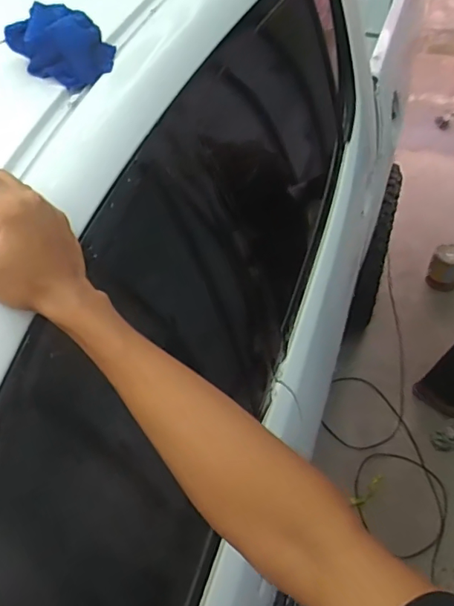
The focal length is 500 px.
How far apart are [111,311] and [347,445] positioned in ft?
6.463

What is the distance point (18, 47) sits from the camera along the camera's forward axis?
1.815 ft

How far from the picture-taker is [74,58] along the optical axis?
559mm

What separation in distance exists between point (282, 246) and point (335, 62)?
0.644 m

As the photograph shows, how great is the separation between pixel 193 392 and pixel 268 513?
4.17 inches

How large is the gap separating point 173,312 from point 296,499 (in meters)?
0.834

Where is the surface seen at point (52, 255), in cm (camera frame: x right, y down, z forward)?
(-14.5, -3.9, 42.3)

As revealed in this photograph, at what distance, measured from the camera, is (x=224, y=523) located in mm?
342

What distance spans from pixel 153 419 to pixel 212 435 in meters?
0.048

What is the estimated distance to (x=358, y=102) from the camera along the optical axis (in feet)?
4.406

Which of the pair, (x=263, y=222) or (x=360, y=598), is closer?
(x=360, y=598)

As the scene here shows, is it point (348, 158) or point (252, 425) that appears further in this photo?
point (348, 158)

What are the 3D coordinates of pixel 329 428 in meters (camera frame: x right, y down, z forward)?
(0.476, 0.582, 2.317)

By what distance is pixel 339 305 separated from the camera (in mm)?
1480

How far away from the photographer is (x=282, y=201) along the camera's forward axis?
170.8 centimetres

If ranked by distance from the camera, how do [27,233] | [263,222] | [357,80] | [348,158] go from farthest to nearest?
[263,222], [357,80], [348,158], [27,233]

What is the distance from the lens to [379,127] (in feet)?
5.330

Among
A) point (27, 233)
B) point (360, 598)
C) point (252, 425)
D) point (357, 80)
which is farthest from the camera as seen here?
point (357, 80)

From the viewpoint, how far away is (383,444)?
221.2 centimetres

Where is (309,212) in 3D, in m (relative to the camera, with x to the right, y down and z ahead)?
(0.275, -0.303, 1.682)

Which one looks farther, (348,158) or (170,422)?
(348,158)

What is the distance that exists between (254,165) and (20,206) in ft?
4.476

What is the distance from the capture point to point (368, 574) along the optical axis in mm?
290
